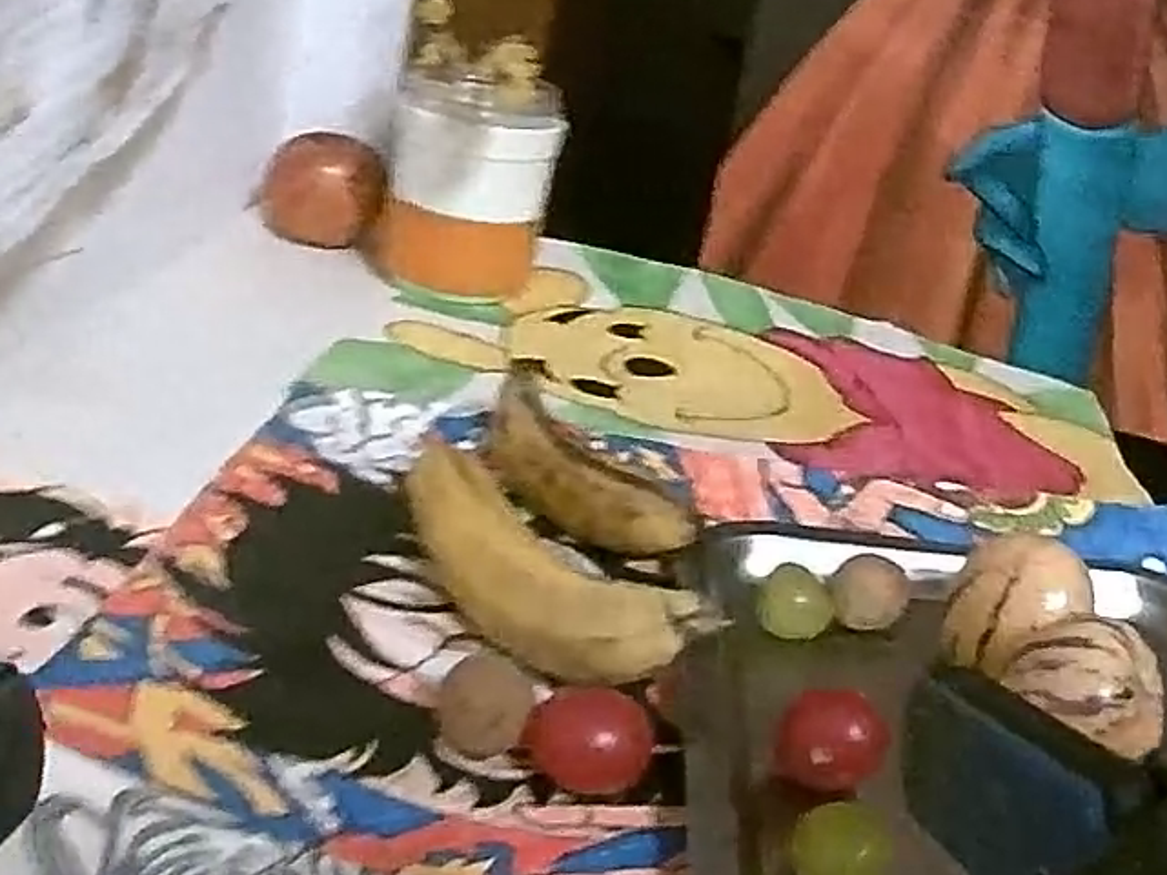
- Width across the red tomato at (596, 743), please.
- approx. 3.2cm
- I'd like to know which is nearer the camera: the green grape at (798, 612) or the brown round fruit at (323, 193).
- the green grape
- Please report the distance between the lens and the red tomato at (596, 743).
- approx. 32.9cm
